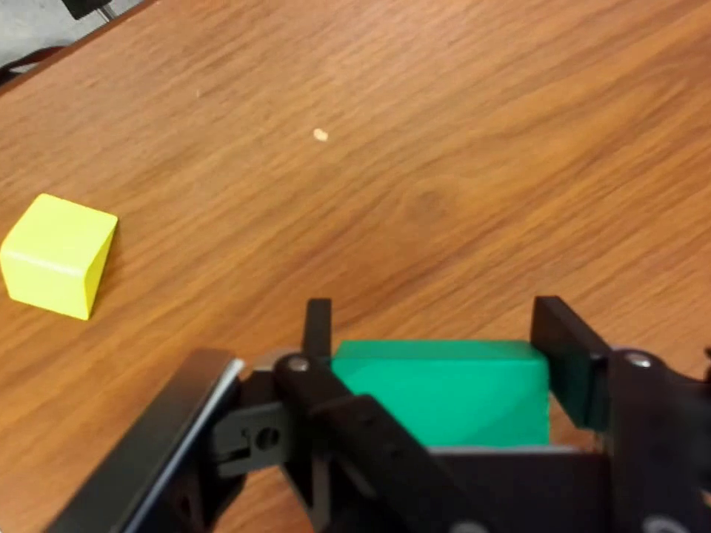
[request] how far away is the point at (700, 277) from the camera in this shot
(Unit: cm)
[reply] 23.8 cm
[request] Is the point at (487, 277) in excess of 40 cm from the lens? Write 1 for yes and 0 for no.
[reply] 0
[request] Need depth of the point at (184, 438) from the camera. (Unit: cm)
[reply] 9.5 cm
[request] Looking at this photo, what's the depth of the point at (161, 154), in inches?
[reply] 8.1 in
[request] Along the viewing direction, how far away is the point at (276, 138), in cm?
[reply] 21.0 cm
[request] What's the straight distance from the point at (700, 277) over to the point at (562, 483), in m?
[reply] 0.192 m
